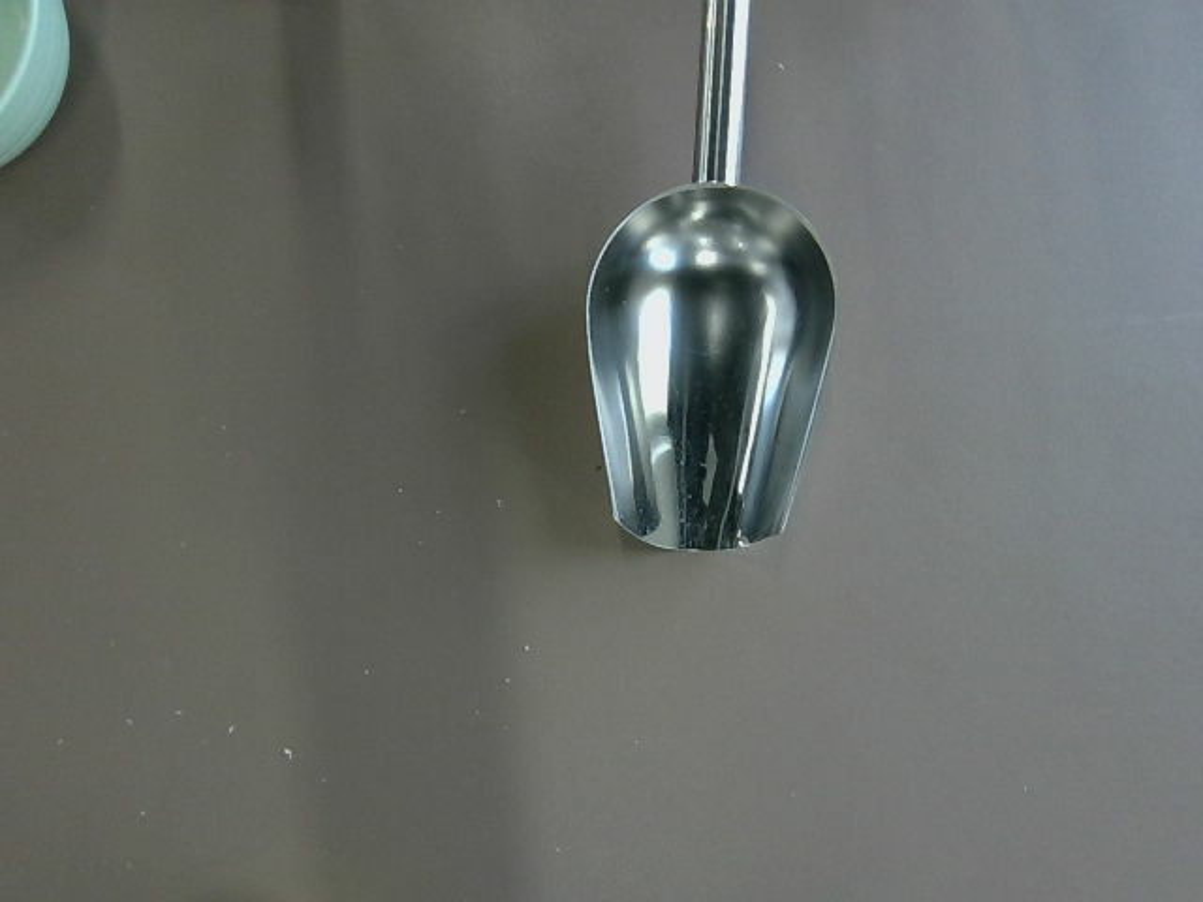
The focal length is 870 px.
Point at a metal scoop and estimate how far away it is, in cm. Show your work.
Position in the image: (711, 388)
Edges: (591, 275), (831, 275)
Apparent span = 831 - 591 = 240 px
Physical span ≈ 9.2 cm
Depth = focal length * physical span / apparent span = 870 * 9.2 / 240 = 33.3 cm
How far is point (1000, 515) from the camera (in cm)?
36.7
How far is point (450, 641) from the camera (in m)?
0.374
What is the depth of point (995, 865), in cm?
36.3
